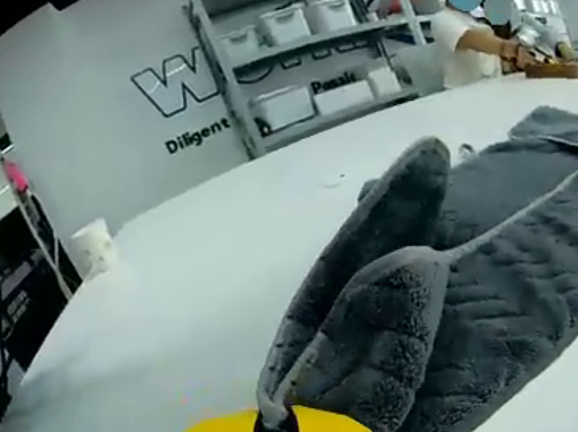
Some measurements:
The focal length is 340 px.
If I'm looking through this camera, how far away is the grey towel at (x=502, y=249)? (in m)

In camera coordinates, the grey towel at (x=502, y=249) has a depth of 0.178 meters.

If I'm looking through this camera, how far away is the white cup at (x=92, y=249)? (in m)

In camera coordinates, the white cup at (x=92, y=249) has a depth of 0.522 meters.

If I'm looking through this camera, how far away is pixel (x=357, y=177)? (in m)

In camera coordinates, pixel (x=357, y=177) has a depth of 0.467 meters.

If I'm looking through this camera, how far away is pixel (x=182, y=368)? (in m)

In camera coordinates, pixel (x=182, y=368) has a depth of 0.207 meters.

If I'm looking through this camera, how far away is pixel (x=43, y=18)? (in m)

In camera coordinates, pixel (x=43, y=18) has a depth of 1.870 meters.

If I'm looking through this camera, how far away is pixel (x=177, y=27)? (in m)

In camera coordinates, pixel (x=177, y=27) has a depth of 2.334 meters.

